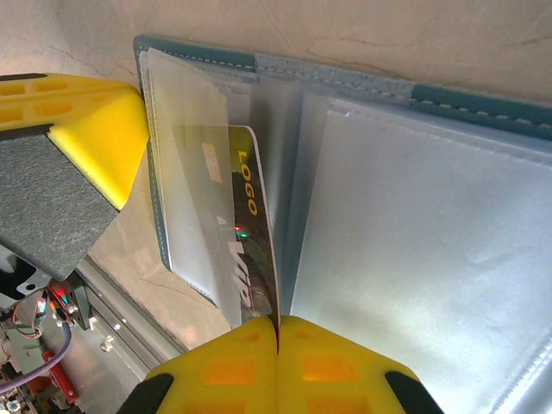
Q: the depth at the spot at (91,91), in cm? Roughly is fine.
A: around 12 centimeters
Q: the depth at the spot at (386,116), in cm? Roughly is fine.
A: around 7 centimeters
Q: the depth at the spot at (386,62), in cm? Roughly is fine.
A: around 7 centimeters
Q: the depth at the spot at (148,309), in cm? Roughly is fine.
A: around 22 centimeters
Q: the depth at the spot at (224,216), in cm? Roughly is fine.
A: around 10 centimeters
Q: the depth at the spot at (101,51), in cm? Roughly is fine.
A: around 14 centimeters
